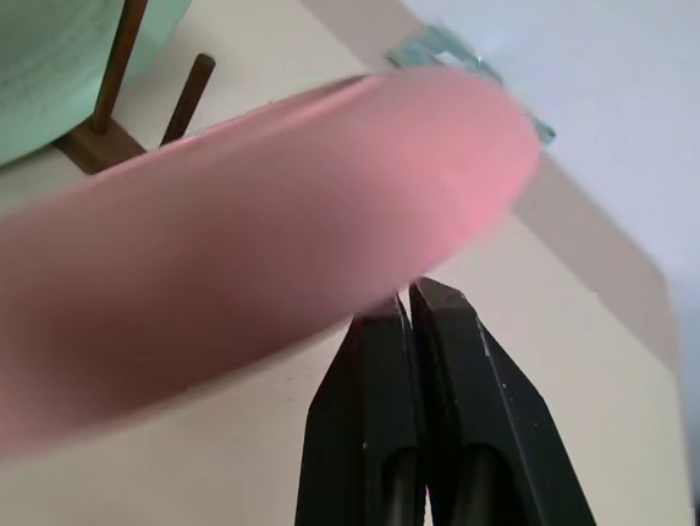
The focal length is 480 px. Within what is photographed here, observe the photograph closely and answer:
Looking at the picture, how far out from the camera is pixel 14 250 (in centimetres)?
7.2

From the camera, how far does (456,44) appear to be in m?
0.602

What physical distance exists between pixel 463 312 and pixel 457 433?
0.80 inches

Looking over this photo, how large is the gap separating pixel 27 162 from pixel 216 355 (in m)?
0.226

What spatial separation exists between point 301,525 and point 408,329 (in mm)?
33

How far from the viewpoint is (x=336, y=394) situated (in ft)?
0.218

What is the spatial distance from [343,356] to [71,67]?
236mm

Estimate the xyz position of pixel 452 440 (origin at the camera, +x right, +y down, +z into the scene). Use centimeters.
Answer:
(1.3, 2.3, 6.0)

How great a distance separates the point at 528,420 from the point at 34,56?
0.257 metres

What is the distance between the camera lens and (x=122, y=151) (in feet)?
0.828

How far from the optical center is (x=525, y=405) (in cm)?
6.5

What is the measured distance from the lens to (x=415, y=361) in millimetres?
73

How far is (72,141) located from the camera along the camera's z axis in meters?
0.242

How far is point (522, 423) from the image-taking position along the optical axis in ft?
0.205

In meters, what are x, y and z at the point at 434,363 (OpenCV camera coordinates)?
(0.012, 0.014, 0.069)

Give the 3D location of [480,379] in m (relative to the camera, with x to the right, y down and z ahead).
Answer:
(0.018, 0.016, 0.064)

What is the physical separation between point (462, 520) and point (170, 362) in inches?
1.75

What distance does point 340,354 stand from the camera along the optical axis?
71 mm
